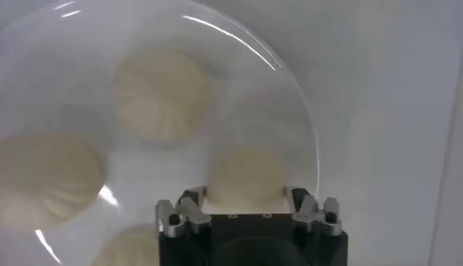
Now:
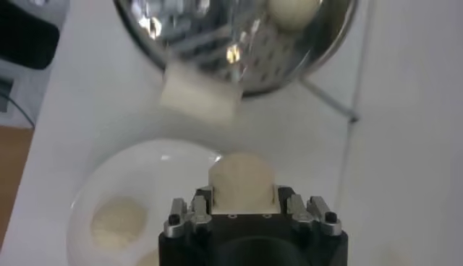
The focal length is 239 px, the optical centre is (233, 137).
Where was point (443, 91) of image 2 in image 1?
out of view
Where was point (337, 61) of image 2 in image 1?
out of view
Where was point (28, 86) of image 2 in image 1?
out of view
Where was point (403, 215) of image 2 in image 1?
out of view
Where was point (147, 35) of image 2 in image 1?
out of view
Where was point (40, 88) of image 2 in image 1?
out of view
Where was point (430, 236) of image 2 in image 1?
out of view
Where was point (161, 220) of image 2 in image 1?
[142, 164]
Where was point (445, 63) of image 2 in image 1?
out of view
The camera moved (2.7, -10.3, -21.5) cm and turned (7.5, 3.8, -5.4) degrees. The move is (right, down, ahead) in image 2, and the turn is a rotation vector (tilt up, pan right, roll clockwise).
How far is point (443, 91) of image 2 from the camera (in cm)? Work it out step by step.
Match in image 1: out of view, so can't triangulate
Depth by eye ≈ 61.9 cm
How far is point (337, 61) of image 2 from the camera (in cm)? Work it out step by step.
Match in image 1: out of view, so can't triangulate
Depth by eye ≈ 53.6 cm
